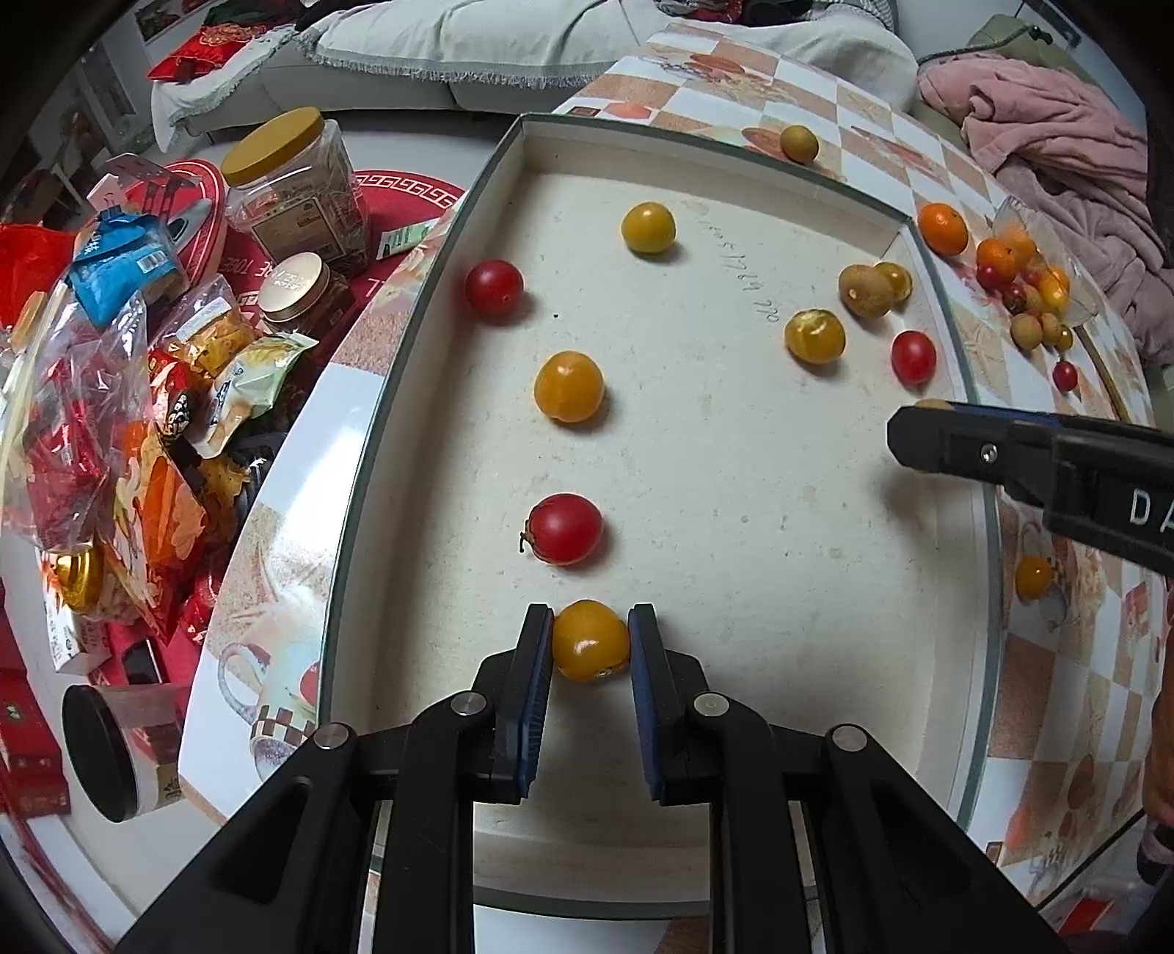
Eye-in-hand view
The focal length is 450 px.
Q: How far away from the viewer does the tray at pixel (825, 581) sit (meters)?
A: Around 0.140 m
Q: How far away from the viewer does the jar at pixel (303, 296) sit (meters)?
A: Around 0.304 m
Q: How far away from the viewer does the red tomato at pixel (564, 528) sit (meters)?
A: Around 0.122 m
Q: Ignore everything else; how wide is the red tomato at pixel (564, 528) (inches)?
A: Around 0.8 in
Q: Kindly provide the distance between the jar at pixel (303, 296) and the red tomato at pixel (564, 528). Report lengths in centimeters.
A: Around 35.5 cm
